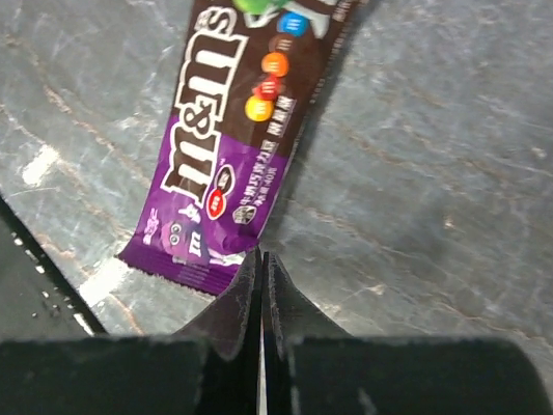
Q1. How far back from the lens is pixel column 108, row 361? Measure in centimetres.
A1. Its depth is about 3.2 cm.

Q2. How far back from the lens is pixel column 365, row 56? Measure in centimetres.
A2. Its depth is about 14.4 cm.

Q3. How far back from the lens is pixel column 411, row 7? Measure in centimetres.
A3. Its depth is about 13.7 cm.

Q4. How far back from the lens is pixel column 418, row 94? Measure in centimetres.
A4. Its depth is about 14.2 cm.

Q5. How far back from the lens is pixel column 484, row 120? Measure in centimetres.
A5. Its depth is about 13.8 cm.

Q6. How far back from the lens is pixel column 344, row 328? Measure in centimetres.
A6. Its depth is about 16.6 cm.

